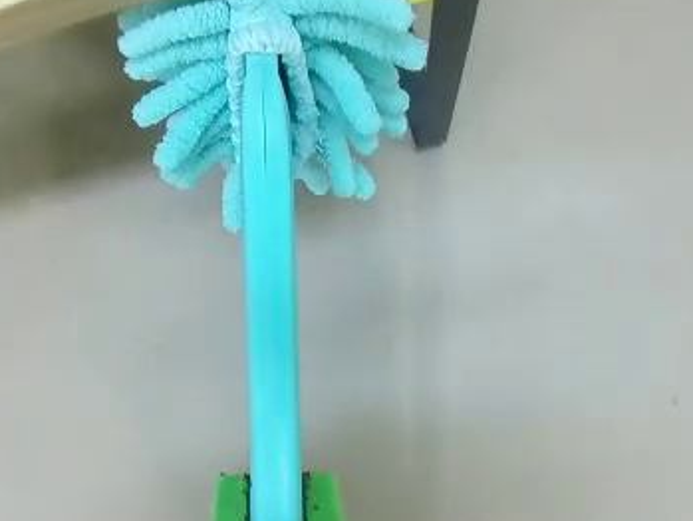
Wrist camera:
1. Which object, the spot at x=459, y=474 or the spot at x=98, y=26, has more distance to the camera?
spot at x=98, y=26
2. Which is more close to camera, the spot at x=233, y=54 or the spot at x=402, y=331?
spot at x=233, y=54
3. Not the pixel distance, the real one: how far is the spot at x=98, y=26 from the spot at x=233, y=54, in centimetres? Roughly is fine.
19
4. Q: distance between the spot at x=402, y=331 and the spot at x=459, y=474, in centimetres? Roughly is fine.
6
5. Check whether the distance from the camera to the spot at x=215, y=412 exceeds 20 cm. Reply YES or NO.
YES
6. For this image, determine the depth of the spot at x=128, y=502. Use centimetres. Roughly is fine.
27
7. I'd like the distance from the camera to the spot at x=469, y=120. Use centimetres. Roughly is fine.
27
